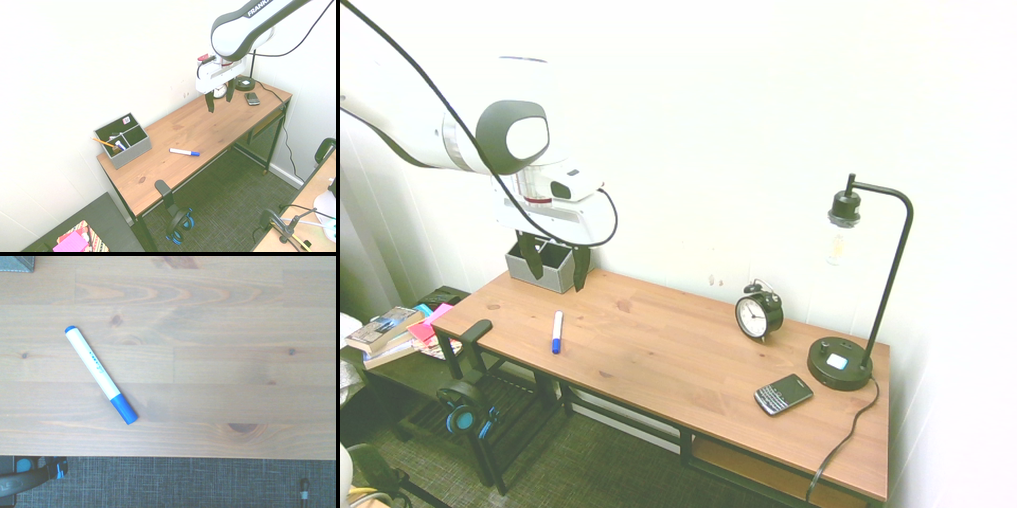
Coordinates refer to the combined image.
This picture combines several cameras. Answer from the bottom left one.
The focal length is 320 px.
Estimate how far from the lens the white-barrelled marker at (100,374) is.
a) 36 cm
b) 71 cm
a
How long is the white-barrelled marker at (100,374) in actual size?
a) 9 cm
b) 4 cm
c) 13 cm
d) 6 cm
c
